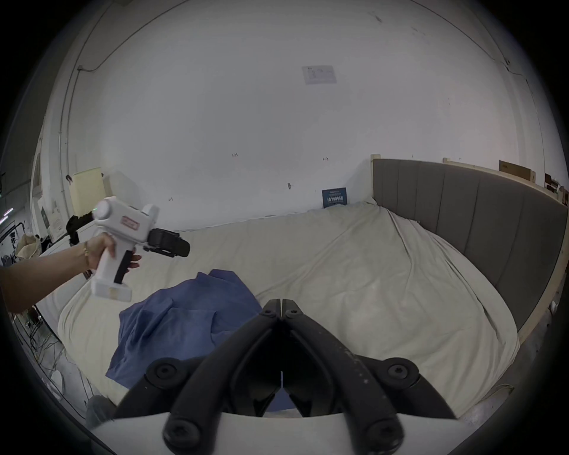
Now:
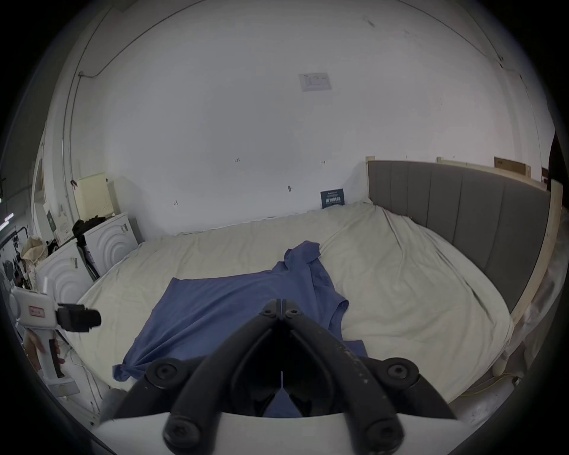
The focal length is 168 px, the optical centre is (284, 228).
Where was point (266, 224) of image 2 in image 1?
[264, 223]
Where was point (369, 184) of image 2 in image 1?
[374, 184]
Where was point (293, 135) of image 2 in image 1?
[295, 130]
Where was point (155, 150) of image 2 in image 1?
[151, 143]
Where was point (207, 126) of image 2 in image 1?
[205, 119]
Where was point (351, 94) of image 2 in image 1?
[357, 89]
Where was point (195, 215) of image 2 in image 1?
[191, 212]
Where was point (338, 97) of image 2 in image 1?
[343, 92]
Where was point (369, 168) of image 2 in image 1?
[374, 167]
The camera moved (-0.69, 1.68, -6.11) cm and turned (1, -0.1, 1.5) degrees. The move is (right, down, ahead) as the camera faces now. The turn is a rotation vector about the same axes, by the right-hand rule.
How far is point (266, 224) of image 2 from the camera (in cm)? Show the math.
Same point in image 1: (264, 223)
Lens distortion: small
Without the rotation = (264, 223) rotated by (-1, 0.1, -1.5) degrees = (264, 226)
Disparity in x = 264 - 266 = -2 px, too small to triangulate
Depth by eye: about 106.4 cm
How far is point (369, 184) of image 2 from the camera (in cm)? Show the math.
Same point in image 1: (374, 184)
Lens distortion: too large to triangulate
Depth by eye: about 105.5 cm
